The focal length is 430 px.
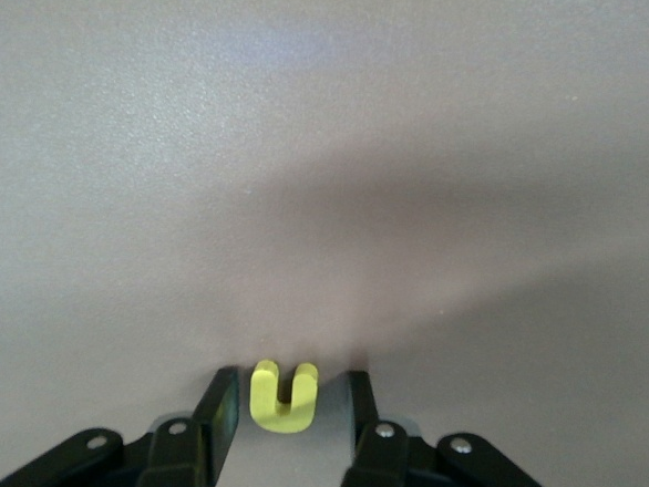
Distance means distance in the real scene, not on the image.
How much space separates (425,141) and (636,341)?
10.2 centimetres

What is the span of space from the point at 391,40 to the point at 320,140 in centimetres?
3.7

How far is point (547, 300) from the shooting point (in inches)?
5.76

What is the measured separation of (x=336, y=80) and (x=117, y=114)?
2.84 inches

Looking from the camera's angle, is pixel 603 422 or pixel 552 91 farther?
pixel 603 422

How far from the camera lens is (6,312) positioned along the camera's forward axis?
155 millimetres

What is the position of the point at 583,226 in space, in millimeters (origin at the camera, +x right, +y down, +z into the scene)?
(85, -6, 141)

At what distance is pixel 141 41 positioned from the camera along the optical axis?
0.439ft

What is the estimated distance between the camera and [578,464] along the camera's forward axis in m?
0.159

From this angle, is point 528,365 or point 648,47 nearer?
point 648,47

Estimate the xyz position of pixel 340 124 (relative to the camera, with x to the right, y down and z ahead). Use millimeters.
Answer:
(5, -38, 137)

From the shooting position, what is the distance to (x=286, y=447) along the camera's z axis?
0.162 m

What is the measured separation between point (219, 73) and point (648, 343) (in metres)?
0.171

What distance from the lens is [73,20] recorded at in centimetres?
13.3

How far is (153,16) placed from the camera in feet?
0.434

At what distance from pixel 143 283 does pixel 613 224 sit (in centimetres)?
16.0

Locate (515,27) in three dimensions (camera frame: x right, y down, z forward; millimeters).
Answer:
(58, -66, 129)

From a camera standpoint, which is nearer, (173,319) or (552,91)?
(552,91)

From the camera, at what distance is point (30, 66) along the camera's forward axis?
13.7 cm

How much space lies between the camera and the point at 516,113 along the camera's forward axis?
0.134 m

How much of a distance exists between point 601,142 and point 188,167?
0.133 m
